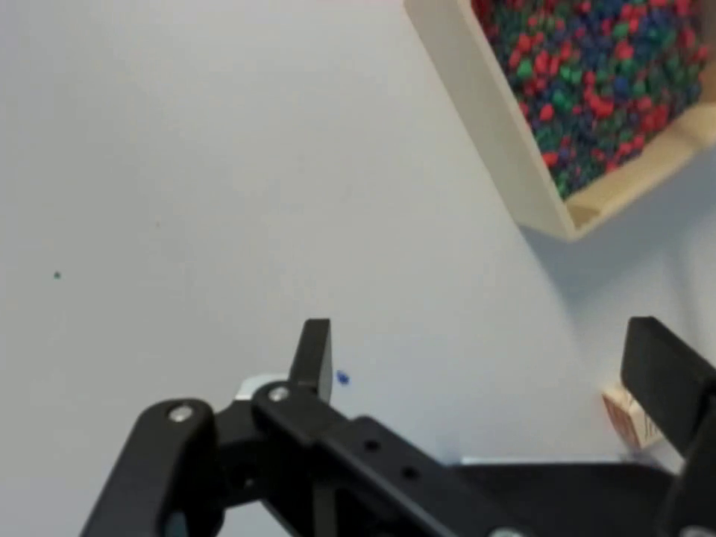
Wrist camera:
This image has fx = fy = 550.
Find how much deeper the spot at (x=71, y=464) is than the spot at (x=453, y=45) in this image. Measure in centimeters. A rough figure will do.
6 cm
In terms of depth, which comes first from the camera: the blue bead seen at (x=344, y=377) or the spot at (x=150, y=206)?
the spot at (x=150, y=206)
In this image, is the spot at (x=247, y=31) over 11 cm away from the camera?
yes
Measure how far the spot at (x=247, y=31) and the blue bead seen at (x=344, y=377) are from each other. Measure in centimeters. A rough figure will do.
19 cm
Depth estimate for the spot at (x=685, y=74), please. Measure in centimeters. A rough figure will do.
28 cm
camera to the spot at (x=401, y=74) distance pls
Measure in centimeters. A rough figure will do.
28 cm
